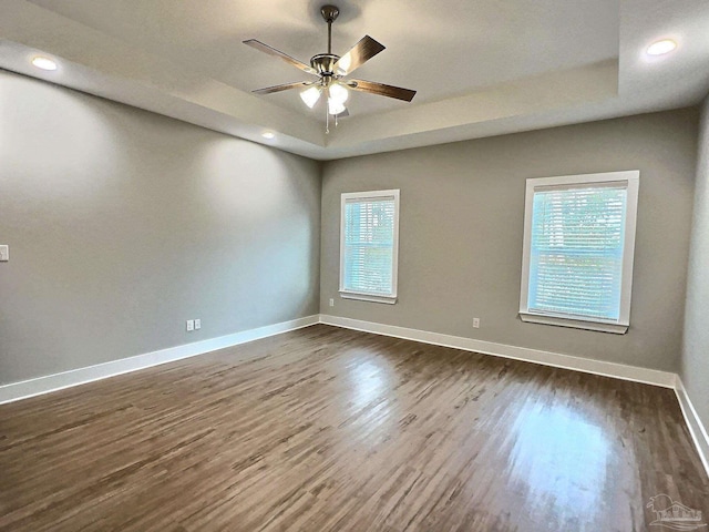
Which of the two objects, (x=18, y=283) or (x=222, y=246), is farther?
(x=222, y=246)

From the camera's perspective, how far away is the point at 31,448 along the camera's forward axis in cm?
235

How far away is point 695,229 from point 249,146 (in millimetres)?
4820

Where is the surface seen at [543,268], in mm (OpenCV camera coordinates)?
(2156, 32, 4176)

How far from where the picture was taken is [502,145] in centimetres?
440

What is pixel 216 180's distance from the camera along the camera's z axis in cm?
443

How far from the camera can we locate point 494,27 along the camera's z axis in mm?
2686

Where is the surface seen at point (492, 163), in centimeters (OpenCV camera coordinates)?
(169, -125, 448)

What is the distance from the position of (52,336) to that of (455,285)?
169 inches

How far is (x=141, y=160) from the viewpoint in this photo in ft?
12.3

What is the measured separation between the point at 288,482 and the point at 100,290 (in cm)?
269

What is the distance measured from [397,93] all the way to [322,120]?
7.82ft

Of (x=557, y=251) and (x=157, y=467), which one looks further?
(x=557, y=251)

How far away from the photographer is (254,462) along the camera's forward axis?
2244 millimetres

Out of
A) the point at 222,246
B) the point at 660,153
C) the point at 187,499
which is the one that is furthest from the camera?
the point at 222,246

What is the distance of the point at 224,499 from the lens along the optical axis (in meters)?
1.92

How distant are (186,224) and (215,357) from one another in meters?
1.57

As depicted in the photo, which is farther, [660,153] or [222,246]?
[222,246]

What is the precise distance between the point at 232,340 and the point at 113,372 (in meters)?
1.39

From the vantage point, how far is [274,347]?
468 cm

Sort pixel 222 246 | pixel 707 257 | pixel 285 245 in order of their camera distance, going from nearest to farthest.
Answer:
pixel 707 257 → pixel 222 246 → pixel 285 245

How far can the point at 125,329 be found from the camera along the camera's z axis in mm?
3701

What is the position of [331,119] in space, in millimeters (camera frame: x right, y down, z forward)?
(-307, -1981, 4938)
